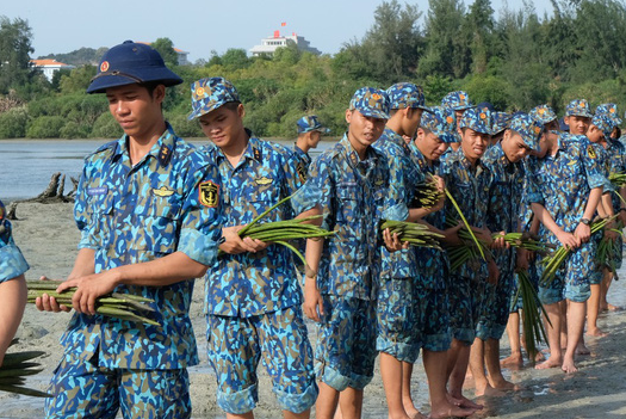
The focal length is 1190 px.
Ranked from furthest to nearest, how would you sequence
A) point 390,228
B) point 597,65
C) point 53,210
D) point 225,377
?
point 597,65
point 53,210
point 390,228
point 225,377

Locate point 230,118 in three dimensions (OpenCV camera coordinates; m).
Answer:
(-0.44, -0.49, 6.34)

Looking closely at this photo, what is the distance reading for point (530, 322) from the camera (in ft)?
30.2

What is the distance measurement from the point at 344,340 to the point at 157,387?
255 cm

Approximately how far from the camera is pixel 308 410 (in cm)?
638

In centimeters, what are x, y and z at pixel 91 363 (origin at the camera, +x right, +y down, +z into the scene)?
(-85, 59, 451)

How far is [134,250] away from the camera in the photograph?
465 centimetres

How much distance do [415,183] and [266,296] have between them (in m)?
1.75

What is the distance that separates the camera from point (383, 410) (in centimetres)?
896

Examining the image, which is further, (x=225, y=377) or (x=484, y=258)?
(x=484, y=258)

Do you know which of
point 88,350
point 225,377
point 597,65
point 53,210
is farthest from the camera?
point 597,65

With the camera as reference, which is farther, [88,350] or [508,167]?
[508,167]

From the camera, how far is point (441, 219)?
26.1 feet

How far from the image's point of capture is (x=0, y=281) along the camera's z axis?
3543mm

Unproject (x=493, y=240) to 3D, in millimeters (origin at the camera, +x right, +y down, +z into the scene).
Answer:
(1229, 211, 8189)

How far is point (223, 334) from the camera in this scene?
19.9 ft

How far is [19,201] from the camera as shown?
3201 centimetres

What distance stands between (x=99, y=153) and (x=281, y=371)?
1794mm

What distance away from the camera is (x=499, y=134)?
8.31 meters

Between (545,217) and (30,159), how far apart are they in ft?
190

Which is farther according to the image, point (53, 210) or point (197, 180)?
point (53, 210)

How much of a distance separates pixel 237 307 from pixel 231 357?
0.84ft

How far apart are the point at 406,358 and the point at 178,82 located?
11.4 feet
